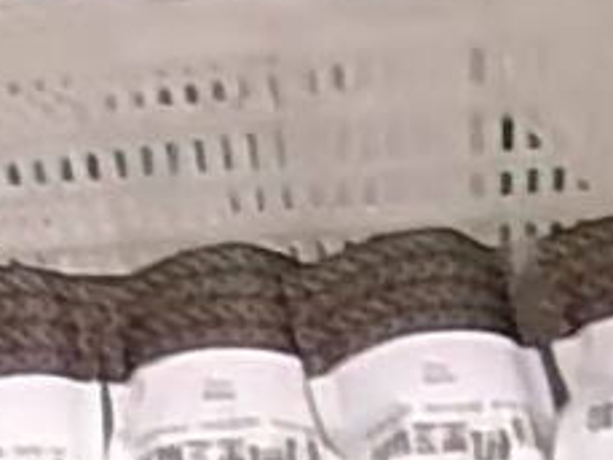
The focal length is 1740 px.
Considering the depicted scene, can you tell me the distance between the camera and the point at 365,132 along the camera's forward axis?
2.946ft

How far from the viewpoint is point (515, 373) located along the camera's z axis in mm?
872

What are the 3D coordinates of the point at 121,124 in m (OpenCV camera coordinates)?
(-0.080, -0.046, 0.759)

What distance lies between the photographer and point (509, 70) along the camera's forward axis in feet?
2.829

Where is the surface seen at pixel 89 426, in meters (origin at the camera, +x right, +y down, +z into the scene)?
(-0.108, 0.098, 0.870)

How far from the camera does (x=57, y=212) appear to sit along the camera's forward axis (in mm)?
907

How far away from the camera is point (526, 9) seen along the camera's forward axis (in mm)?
836

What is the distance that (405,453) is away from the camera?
2.761 ft

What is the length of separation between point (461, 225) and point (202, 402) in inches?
7.05

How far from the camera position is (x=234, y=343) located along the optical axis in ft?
2.939

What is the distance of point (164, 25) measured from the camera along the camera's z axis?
32.63 inches

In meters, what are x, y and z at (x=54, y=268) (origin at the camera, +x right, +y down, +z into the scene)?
(-0.133, 0.020, 0.922)

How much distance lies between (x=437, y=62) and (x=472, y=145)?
2.23 inches

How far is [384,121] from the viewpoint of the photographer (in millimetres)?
891
